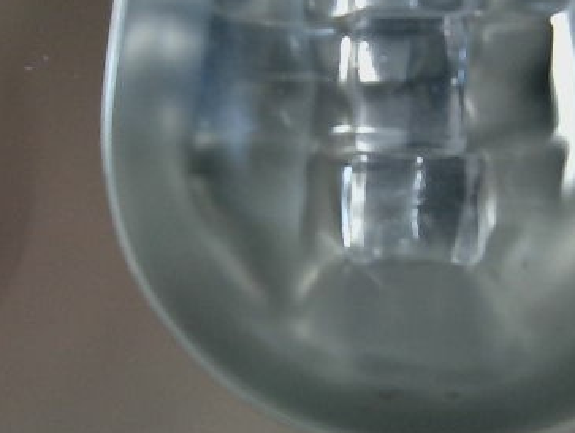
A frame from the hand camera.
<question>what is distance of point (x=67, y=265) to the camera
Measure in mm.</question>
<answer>Close to 332 mm.</answer>
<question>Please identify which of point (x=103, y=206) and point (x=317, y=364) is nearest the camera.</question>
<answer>Point (x=317, y=364) is closest.</answer>
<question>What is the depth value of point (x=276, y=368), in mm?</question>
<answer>176 mm.</answer>
